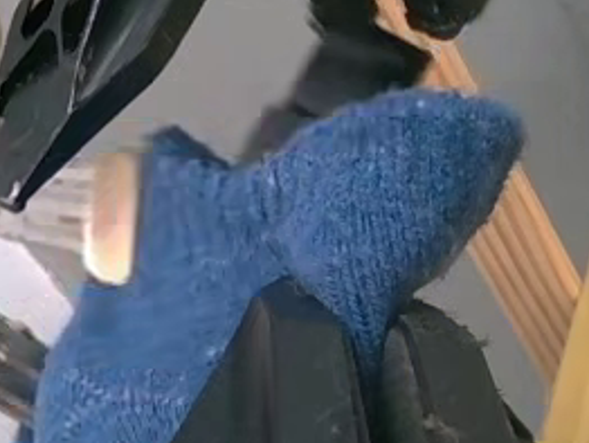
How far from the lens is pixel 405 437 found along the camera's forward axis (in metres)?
0.072

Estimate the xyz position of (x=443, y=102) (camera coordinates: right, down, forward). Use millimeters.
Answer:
(16, -13, 99)

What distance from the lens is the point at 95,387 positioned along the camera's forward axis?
0.370ft

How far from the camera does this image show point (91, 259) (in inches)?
5.00

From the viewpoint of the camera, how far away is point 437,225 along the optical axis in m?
0.093

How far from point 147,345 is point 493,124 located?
50 millimetres

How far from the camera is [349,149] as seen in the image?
0.099 metres

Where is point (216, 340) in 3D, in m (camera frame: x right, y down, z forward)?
(-0.009, 0.014, 0.103)

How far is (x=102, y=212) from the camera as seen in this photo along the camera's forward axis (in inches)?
5.02

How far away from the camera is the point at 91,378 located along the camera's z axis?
0.114m

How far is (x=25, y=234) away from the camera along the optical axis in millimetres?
141

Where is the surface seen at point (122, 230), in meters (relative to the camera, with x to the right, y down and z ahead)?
(-0.025, 0.001, 0.125)

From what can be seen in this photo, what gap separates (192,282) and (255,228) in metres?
0.012

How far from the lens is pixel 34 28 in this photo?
13.2 centimetres
